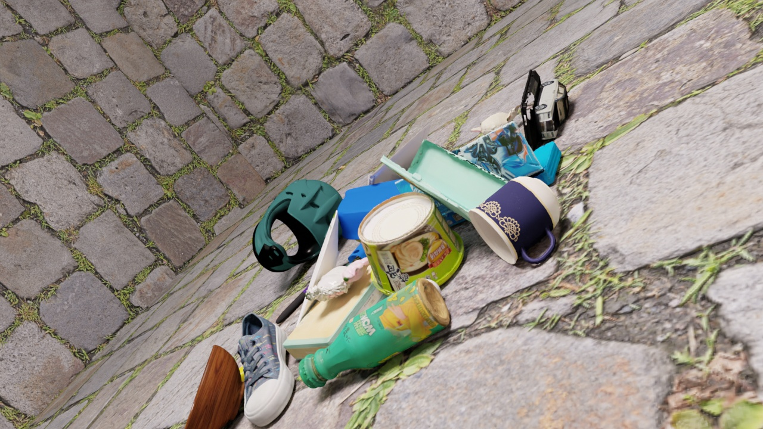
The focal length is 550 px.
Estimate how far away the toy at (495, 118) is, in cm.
112.0
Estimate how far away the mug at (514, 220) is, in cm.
67.5
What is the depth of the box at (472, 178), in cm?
87.5
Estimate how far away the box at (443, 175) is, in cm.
77.9
